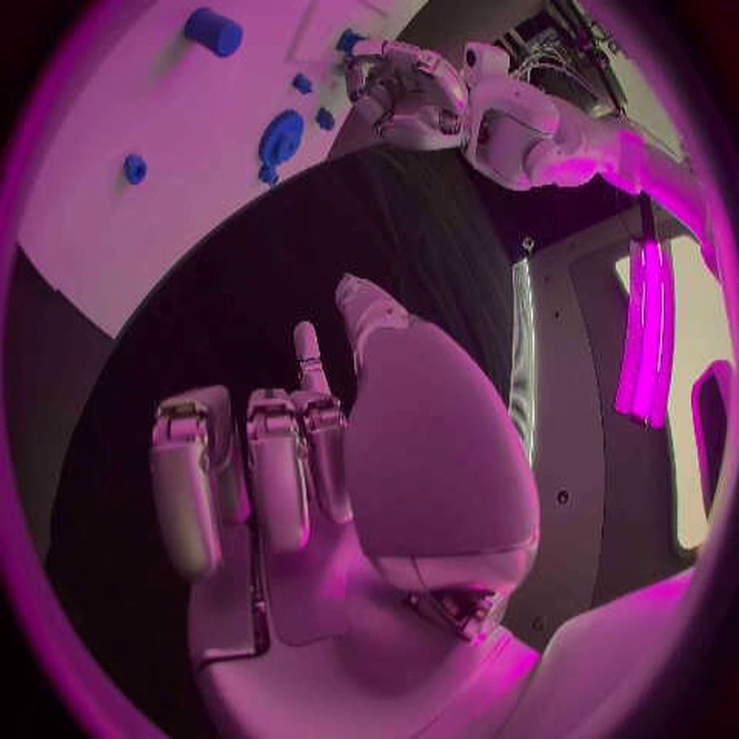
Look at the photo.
[request] Find the depth of the surface at 417,179. Report lengths in m. Round it.
[reply] Approximately 1.16 m
[request] Roughly how much farther back than the surface at 231,205 is the surface at 468,277? Report lengths in m. Round it.
[reply] Approximately 1.09 m
[request] Estimate the camera's range to the surface at 514,376. Report lengths in m. Round it.
[reply] Approximately 1.50 m
[request] Estimate depth: the surface at 287,163. Report lengths in m. Round it.
[reply] Approximately 0.23 m
